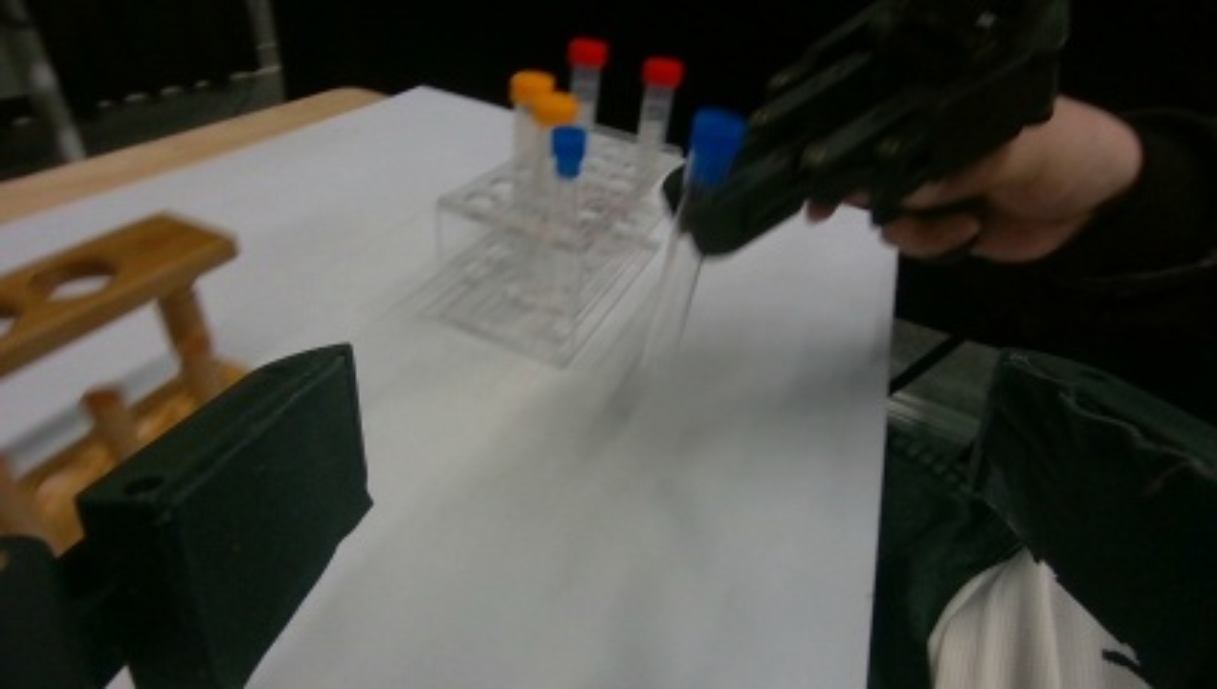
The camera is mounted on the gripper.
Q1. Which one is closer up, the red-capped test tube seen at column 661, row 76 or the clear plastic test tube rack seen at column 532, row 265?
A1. The clear plastic test tube rack

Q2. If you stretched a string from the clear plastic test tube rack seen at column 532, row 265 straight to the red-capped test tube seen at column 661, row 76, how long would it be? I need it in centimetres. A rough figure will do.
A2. 14 centimeters

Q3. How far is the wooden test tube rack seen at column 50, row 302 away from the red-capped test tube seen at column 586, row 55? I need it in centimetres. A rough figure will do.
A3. 29 centimeters

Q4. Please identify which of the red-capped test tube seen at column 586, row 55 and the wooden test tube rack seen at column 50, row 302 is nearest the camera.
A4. The wooden test tube rack

